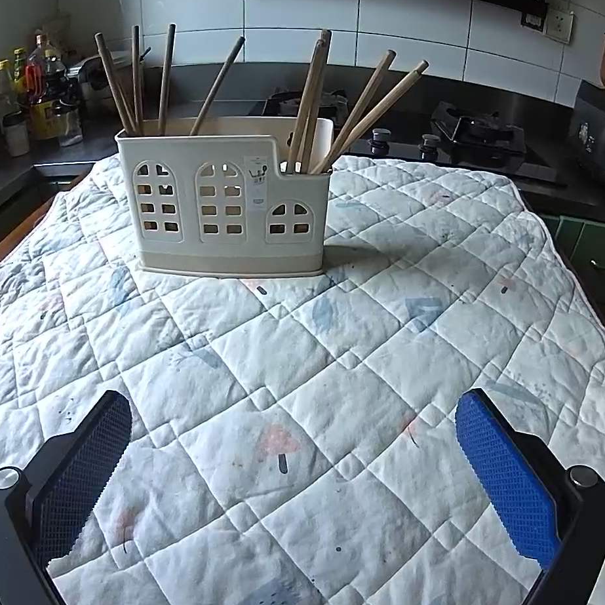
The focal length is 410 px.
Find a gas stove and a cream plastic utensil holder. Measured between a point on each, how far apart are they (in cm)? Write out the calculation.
Gas stove: pixel (457, 137), depth ≈ 84.3 cm
Cream plastic utensil holder: pixel (213, 202), depth ≈ 35.4 cm
Gap across the image ≈ 52.8 cm
Depth gap = 84.3 - 35.4 = 48.9 cm
Straight-line distance = √(gap across the image² + depth gap²) = √(52.8² + 48.9²) = 72.0 cm
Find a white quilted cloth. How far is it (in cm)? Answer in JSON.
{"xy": [370, 564], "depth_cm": 18.7}
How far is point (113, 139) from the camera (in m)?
0.85
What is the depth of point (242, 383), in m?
0.30
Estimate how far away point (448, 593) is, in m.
0.17
